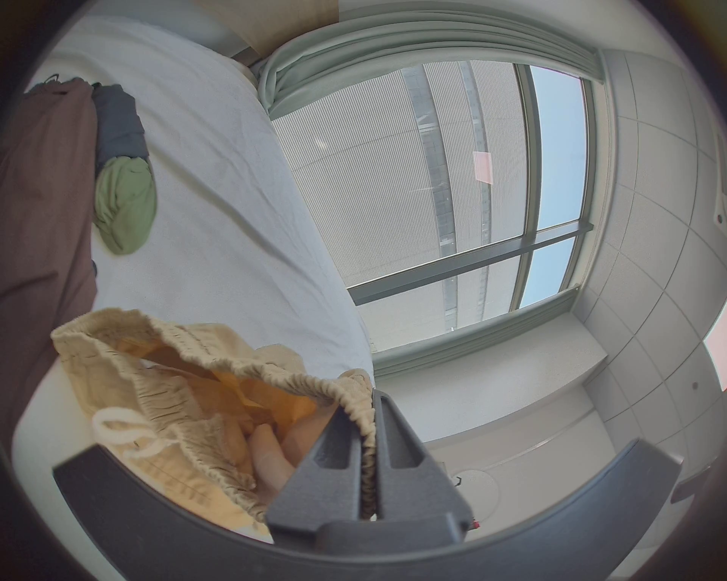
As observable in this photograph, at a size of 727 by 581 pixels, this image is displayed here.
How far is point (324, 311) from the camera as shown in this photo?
822 mm

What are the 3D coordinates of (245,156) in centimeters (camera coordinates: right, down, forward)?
(-36.5, -41.6, 47.6)

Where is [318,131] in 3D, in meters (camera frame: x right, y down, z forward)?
(-0.248, -0.873, 0.877)

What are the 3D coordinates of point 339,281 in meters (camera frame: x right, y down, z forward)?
(-0.155, -0.054, 1.236)

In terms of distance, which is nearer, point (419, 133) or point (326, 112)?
point (326, 112)

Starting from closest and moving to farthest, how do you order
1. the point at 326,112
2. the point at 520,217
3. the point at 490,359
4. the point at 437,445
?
1. the point at 326,112
2. the point at 520,217
3. the point at 437,445
4. the point at 490,359

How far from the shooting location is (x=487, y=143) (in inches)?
37.99

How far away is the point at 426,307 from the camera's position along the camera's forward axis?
1.620 meters

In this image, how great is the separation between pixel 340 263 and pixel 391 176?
69.5 cm

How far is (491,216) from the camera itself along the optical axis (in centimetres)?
130.2

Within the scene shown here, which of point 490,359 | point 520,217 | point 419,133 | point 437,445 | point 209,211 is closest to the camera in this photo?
point 209,211

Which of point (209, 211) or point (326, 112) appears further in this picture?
point (326, 112)

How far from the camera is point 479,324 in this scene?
1772 mm

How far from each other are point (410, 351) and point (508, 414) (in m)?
1.185

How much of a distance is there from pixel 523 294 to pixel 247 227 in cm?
242.3

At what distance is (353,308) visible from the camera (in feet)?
4.592

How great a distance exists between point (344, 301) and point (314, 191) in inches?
27.85

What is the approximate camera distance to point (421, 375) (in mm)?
1997

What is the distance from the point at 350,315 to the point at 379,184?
2.788ft

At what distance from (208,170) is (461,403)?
2.334 metres

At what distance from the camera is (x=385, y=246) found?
138.8 centimetres

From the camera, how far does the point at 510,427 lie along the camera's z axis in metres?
1.484

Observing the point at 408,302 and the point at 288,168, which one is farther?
the point at 408,302
